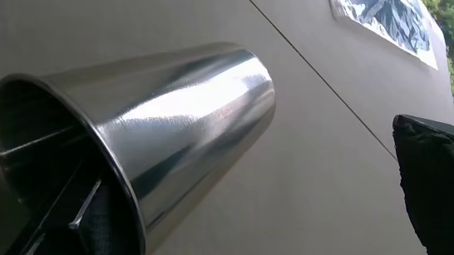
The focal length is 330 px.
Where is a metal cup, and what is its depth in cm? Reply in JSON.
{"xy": [171, 119], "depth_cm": 9.0}
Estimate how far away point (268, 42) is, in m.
0.235
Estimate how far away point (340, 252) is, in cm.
19.3
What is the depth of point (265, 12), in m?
0.248
